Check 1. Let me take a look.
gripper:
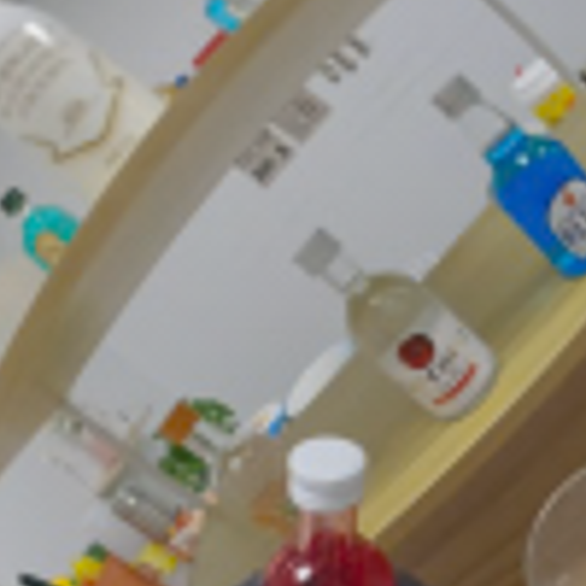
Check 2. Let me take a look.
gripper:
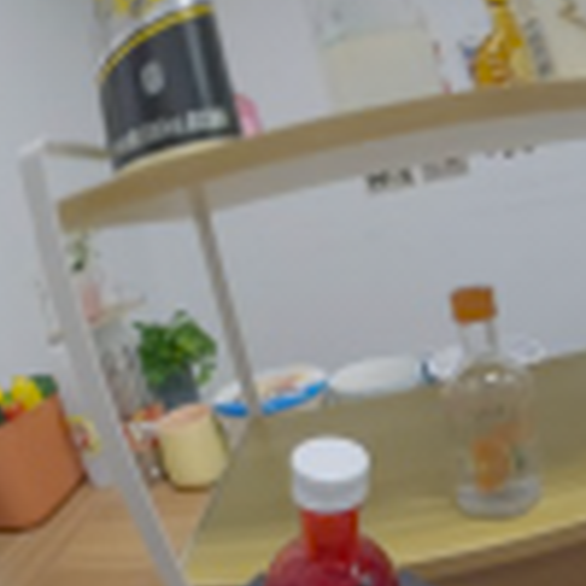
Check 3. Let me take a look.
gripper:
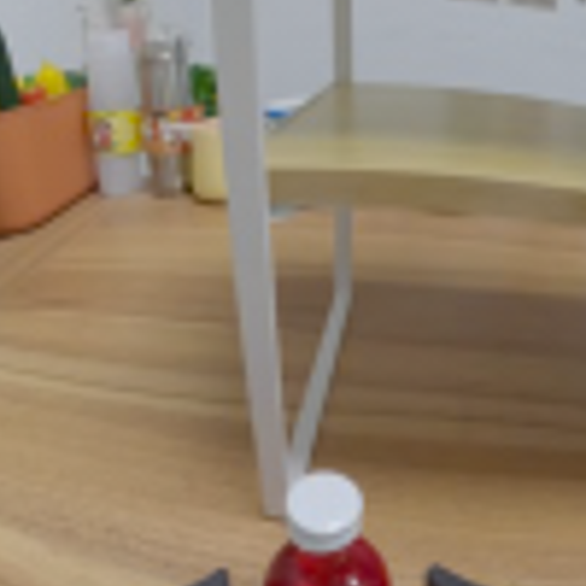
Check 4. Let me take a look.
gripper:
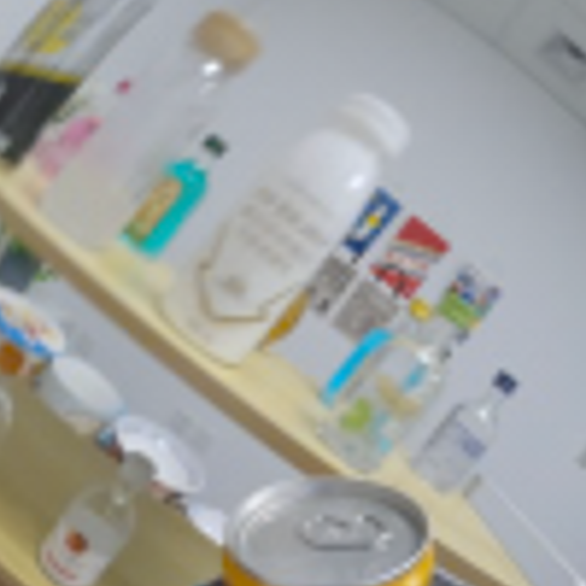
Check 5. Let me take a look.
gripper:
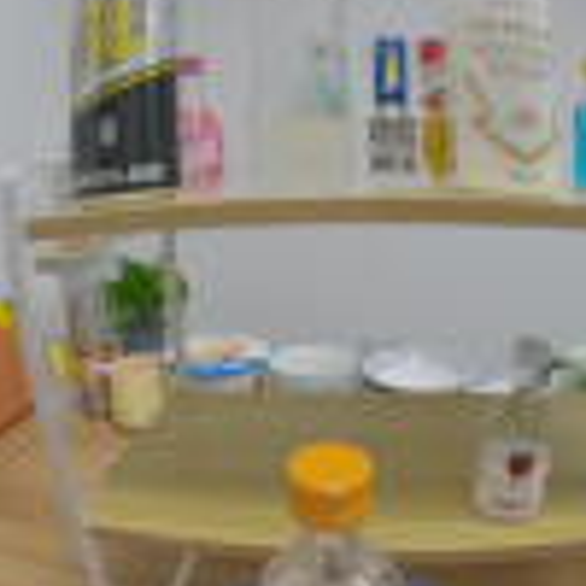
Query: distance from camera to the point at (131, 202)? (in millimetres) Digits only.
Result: 223
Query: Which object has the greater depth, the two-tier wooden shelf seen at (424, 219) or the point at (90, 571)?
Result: point at (90, 571)
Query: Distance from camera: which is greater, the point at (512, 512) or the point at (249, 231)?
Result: point at (249, 231)
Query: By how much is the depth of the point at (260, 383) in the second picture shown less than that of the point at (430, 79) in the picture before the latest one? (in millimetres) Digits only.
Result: 1420
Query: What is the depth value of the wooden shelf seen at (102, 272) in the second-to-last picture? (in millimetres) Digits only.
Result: 238
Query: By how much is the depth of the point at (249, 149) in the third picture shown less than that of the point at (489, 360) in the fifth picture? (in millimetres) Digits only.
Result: 1933
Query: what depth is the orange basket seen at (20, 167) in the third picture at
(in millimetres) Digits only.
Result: 515
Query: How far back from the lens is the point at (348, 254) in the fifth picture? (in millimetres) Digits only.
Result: 2055
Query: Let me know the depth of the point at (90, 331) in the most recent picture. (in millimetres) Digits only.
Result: 705
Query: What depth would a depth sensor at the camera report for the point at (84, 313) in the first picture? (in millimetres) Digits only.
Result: 231
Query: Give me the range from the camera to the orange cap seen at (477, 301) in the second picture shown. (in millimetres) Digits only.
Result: 188
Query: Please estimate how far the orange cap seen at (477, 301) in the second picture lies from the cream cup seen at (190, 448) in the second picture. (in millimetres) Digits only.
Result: 501
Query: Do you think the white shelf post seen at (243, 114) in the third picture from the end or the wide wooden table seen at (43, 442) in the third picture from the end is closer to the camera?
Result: white shelf post
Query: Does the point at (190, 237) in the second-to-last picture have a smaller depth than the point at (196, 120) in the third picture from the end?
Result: No.
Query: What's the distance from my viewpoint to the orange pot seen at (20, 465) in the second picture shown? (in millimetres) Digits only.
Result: 572
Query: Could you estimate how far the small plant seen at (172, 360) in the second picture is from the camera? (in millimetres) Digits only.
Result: 1391
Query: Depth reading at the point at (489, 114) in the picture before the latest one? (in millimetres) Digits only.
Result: 2061
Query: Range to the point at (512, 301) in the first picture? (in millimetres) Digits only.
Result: 239
